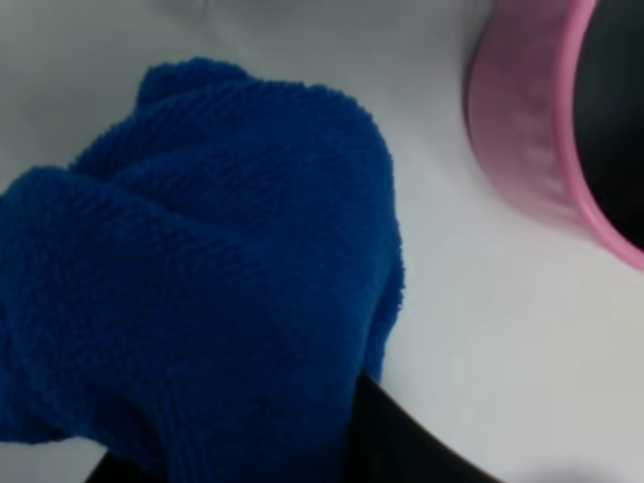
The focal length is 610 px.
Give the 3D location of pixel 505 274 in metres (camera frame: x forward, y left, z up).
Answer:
(0.145, -0.043, -0.008)

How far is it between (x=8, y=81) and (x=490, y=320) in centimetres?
11.9

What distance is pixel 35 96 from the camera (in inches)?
5.11

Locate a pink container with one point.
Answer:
(547, 140)

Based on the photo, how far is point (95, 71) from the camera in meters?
0.129

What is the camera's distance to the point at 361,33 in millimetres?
134

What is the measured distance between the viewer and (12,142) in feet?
0.430

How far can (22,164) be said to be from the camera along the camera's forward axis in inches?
5.20

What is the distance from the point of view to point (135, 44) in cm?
12.9

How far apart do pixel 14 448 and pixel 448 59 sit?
0.134 m

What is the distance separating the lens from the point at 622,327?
15.1cm

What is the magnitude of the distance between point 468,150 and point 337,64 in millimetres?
36

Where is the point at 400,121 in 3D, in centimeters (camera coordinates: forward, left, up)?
(13.7, -1.7, 2.7)

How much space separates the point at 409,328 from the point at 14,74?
0.336ft

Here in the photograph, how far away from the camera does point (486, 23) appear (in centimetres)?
13.6
